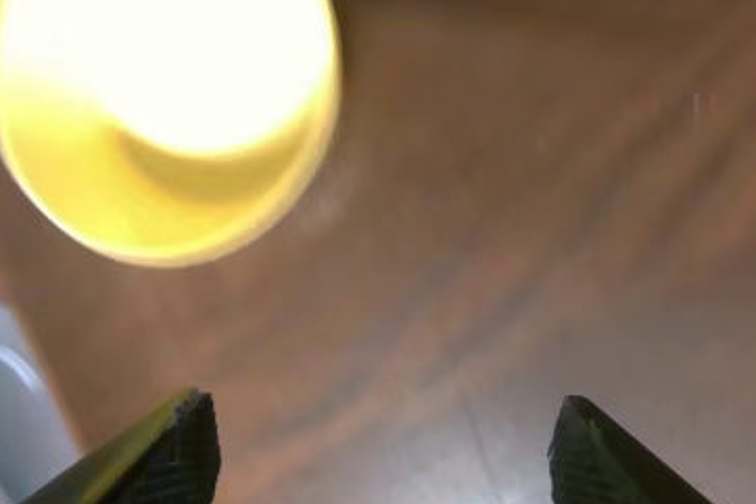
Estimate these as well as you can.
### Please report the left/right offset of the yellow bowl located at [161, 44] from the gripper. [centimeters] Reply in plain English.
Just about 8.3 centimeters to the left.

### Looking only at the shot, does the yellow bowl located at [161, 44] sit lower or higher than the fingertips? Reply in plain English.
In the shot, the yellow bowl located at [161, 44] appears higher than the fingertips.

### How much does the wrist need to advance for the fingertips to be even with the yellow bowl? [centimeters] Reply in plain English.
The yellow bowl: 18.7 centimeters.

